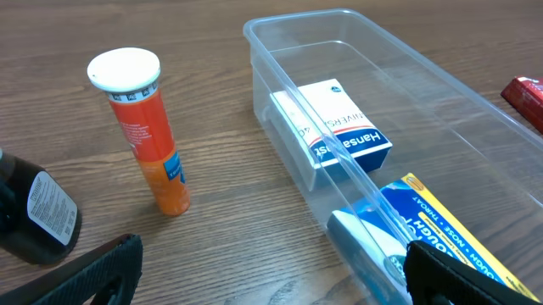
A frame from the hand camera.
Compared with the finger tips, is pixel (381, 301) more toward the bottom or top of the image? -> Pixel (381, 301) is nearer the bottom of the image than the finger tips.
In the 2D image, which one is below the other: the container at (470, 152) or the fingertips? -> The fingertips appear below the container at (470, 152) in the 2D image.
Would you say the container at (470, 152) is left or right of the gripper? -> right
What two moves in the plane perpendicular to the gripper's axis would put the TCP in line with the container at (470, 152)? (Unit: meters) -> Shift 0.171 m to the right and 0.031 m down.
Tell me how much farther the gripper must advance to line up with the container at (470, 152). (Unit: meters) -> 0.142 m more.
